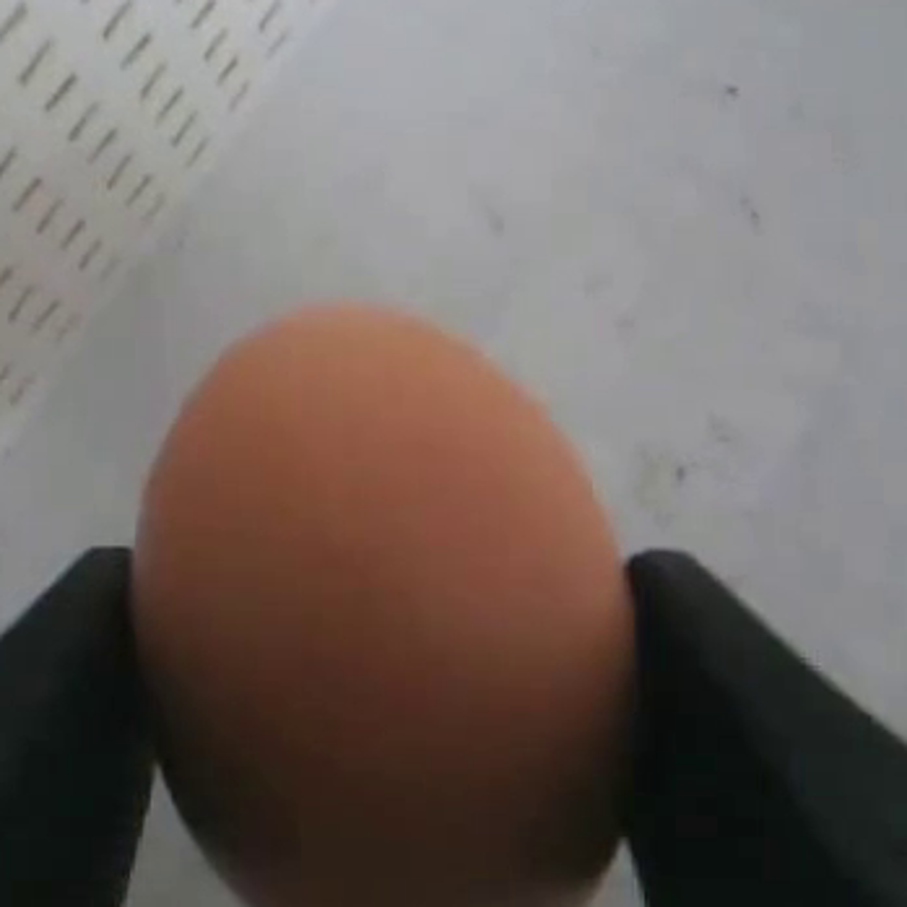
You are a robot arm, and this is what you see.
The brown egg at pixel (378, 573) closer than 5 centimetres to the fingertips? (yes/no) Yes.
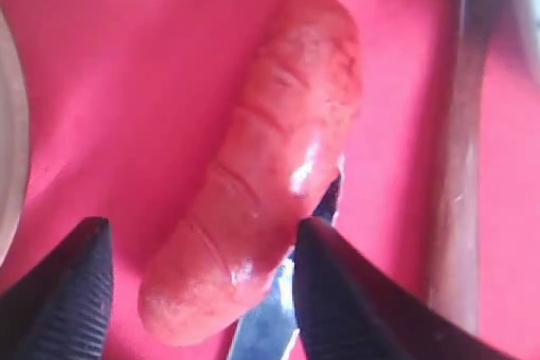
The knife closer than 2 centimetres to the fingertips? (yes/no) No.
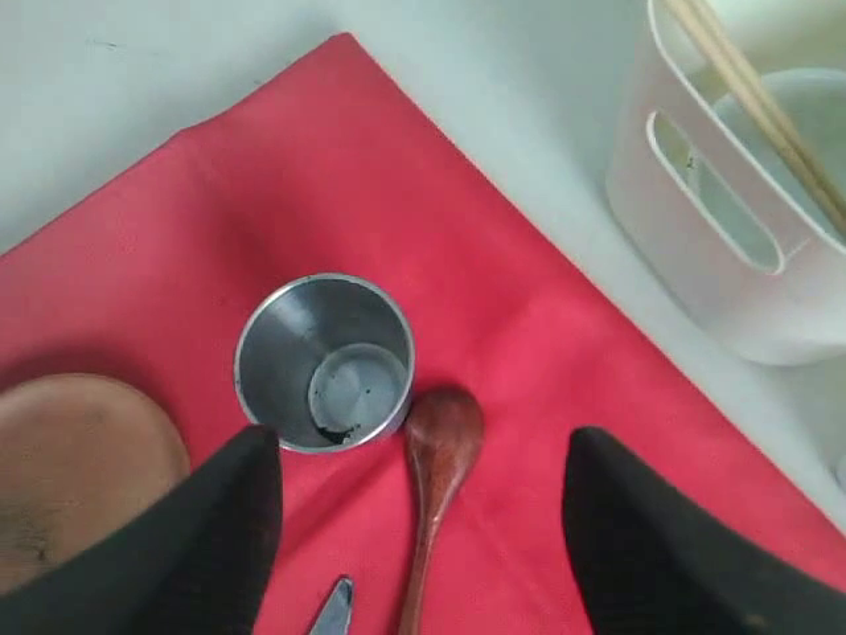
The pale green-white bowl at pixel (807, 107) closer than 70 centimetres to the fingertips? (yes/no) Yes.
